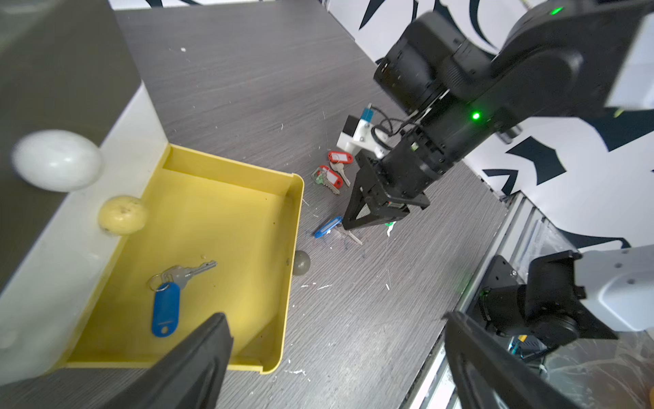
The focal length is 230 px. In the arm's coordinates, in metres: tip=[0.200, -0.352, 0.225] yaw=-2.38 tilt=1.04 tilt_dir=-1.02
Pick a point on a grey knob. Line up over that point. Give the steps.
Grey knob: at (301, 263)
Where the gripper would land: (279, 335)
Offset right in the image ~ 0.020 m
Offset up in the image ~ 0.071 m
Image right, in the arm's axes = (cos(yaw), sin(yaw)) = (cos(-2.38), sin(-2.38)) = (-0.724, -0.690)
Image up, in the arm's axes = (-sin(yaw), cos(yaw)) = (0.690, -0.724)
Move = offset right * image right + offset up * image up = 0.020 * (-0.724, -0.690) + 0.071 * (0.690, -0.724) = (0.035, -0.065) m
Goal = tip + move = (0.200, -0.352) + (0.035, -0.065) = (0.235, -0.417) m
Distance to move = sqrt(0.035**2 + (-0.065)**2) = 0.074 m
Lined up to begin with (within 0.02 m)? 0.074 >= 0.02, so no
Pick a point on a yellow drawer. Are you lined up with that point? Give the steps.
Yellow drawer: at (227, 212)
Where the gripper would land: (279, 335)
Offset right in the image ~ -0.080 m
Offset up in the image ~ 0.135 m
Image right, in the arm's axes = (cos(yaw), sin(yaw)) = (cos(-2.38), sin(-2.38)) = (-0.724, -0.690)
Image up, in the arm's axes = (-sin(yaw), cos(yaw)) = (0.690, -0.724)
Move = offset right * image right + offset up * image up = -0.080 * (-0.724, -0.690) + 0.135 * (0.690, -0.724) = (0.151, -0.043) m
Goal = tip + move = (0.200, -0.352) + (0.151, -0.043) = (0.351, -0.395) m
Distance to move = sqrt(0.151**2 + (-0.043)**2) = 0.157 m
Lined up (within 0.02 m)? 0.157 >= 0.02, so no
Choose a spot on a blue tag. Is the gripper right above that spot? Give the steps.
Blue tag: at (166, 311)
Where the gripper would land: (279, 335)
Offset right in the image ~ -0.114 m
Offset up in the image ~ 0.021 m
Image right, in the arm's axes = (cos(yaw), sin(yaw)) = (cos(-2.38), sin(-2.38)) = (-0.724, -0.690)
Image up, in the arm's axes = (-sin(yaw), cos(yaw)) = (0.690, -0.724)
Move = offset right * image right + offset up * image up = -0.114 * (-0.724, -0.690) + 0.021 * (0.690, -0.724) = (0.097, 0.063) m
Goal = tip + move = (0.200, -0.352) + (0.097, 0.063) = (0.297, -0.289) m
Distance to move = sqrt(0.097**2 + 0.063**2) = 0.116 m
Lined up (within 0.02 m)? 0.116 >= 0.02, so no
